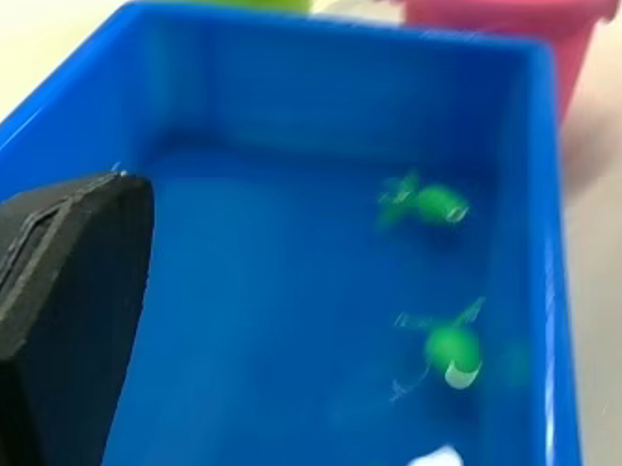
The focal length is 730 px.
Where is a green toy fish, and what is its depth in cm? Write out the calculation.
Position in the image: (436, 204)
Edge pixels: (380, 198), (462, 198)
Span in the image = 462 − 380 = 82 px
True span ≈ 3.7 cm
Depth = focal length × true span / span in the image = 730 × 3.7 / 82 = 32.9 cm
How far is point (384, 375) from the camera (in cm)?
25.3
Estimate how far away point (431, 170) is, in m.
0.34
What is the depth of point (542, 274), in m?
0.20
